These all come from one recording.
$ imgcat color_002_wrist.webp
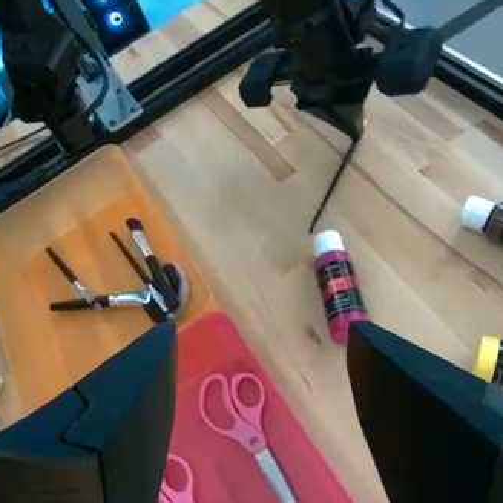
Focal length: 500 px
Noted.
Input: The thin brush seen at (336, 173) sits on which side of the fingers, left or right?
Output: Right.
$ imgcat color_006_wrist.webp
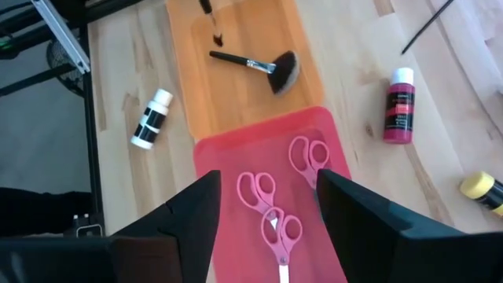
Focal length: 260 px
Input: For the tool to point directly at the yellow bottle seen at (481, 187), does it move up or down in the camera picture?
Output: Down.
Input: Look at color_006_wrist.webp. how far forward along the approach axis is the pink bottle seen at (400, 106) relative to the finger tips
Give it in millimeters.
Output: 224 millimeters.
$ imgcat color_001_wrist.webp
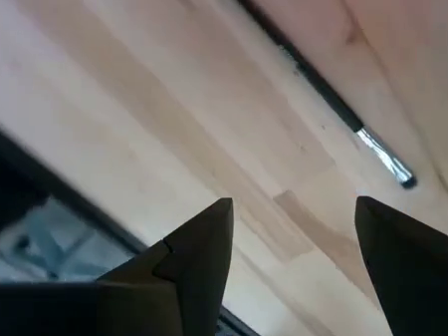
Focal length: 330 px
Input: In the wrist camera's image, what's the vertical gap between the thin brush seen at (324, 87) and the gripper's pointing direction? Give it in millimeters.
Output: Up: 34 millimeters.
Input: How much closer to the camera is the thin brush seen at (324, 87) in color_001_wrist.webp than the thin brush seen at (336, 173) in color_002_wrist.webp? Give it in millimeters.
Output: 364 millimeters.
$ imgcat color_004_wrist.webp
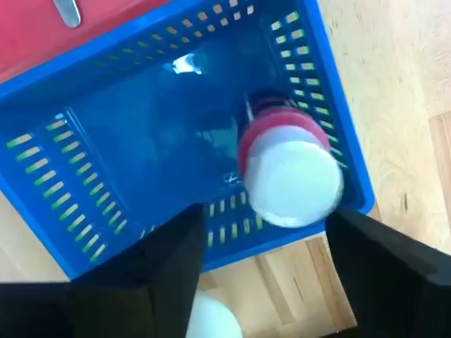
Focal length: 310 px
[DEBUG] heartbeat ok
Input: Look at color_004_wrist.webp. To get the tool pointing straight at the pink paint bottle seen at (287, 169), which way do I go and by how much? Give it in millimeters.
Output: Right: 2 millimeters; up: 26 millimeters.
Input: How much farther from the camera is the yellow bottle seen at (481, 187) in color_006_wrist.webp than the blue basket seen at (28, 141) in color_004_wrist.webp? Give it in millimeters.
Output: 140 millimeters.
